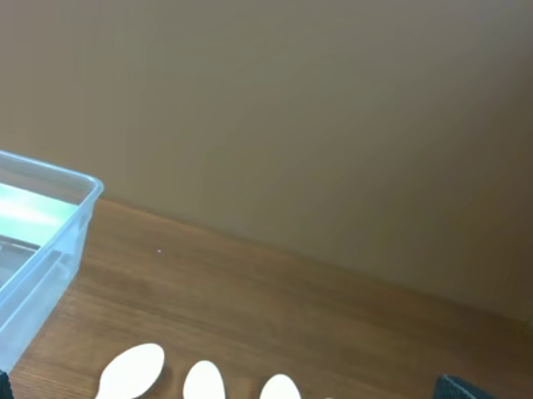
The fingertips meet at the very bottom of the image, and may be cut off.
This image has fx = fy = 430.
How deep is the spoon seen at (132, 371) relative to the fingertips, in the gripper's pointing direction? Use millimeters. 186
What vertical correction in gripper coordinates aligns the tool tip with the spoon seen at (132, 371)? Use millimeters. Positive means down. 162
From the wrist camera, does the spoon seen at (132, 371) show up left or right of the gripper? left
